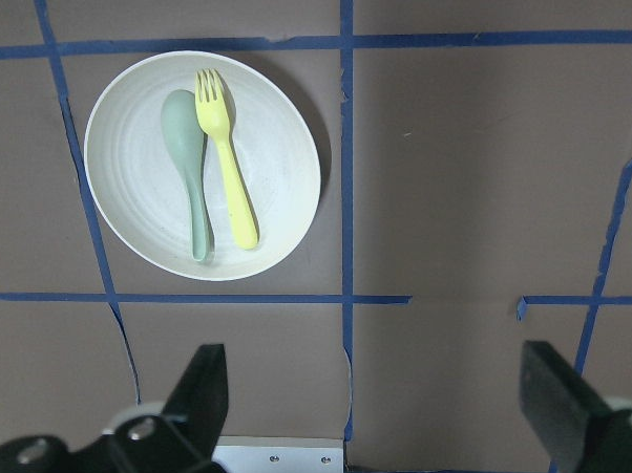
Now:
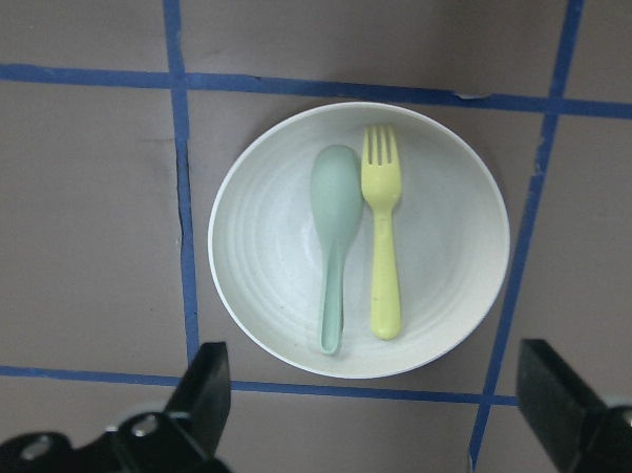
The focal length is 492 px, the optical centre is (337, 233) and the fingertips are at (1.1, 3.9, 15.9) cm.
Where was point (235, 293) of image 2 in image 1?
[118, 217]
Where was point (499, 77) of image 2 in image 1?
[297, 22]
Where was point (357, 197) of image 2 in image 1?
[198, 130]
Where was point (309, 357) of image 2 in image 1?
[186, 266]
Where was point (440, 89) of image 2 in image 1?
[252, 37]
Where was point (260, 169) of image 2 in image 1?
[122, 113]
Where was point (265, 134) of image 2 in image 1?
[111, 83]
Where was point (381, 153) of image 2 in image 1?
[208, 92]
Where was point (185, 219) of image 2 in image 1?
[77, 160]
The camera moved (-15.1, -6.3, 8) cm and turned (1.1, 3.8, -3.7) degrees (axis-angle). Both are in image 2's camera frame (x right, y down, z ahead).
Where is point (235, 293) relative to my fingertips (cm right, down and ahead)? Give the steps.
In image 1: (118, 217)
Lens distortion: small
With the camera's turn undone = (118, 217) rotated by (-1.1, -3.8, 3.7) degrees = (79, 210)
Parallax in x = 79 - 235 = -156 px
Pixels from centre = 79 - 337 = -258 px
Depth = (focal length * move right - pixels from centre * move ahead) / parallax = (492 * (-15.1) - (-258) * 8) / (-156) = (-7429.2 - (-2064)) / (-156) = -5365.2 / (-156) = 34.4 cm
Right of the camera = (x - centre x) * depth / focal length = (235 - 337) * 34.4 / 492 = -7.1 cm
Down from the camera = (y - centre y) * depth / focal length = (293 - 233) * 34.4 / 492 = 4.2 cm
Offset = (right, down, depth) - fingertips = (-7.1, 4.2, 34.4) - (1.1, 3.9, 15.9) = (-8.2, 0.3, 18.5) cm
Is that point where the fingertips would close? no
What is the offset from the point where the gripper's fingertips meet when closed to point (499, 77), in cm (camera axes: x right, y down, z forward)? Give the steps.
In image 1: (297, 22)
Lens distortion: small
With the camera's turn undone = (297, 22) rotated by (-1.1, -3.8, 3.7) degrees = (278, 29)
Parallax in x = 278 - 499 = -221 px
Pixels from centre = 278 - 337 = -59 px
Depth = (focal length * move right - pixels from centre * move ahead) / parallax = (492 * (-15.1) - (-59) * 8) / (-221) = (-7429.2 - (-472)) / (-221) = -6957.2 / (-221) = 31.5 cm
Right of the camera = (x - centre x) * depth / focal length = (499 - 337) * 31.5 / 492 = 10.4 cm
Down from the camera = (y - centre y) * depth / focal length = (77 - 233) * 31.5 / 492 = -10.0 cm
Offset = (right, down, depth) - fingertips = (10.4, -10.0, 31.5) - (1.1, 3.9, 15.9) = (9.3, -13.9, 15.6) cm
Is that point where the fingertips would close? no
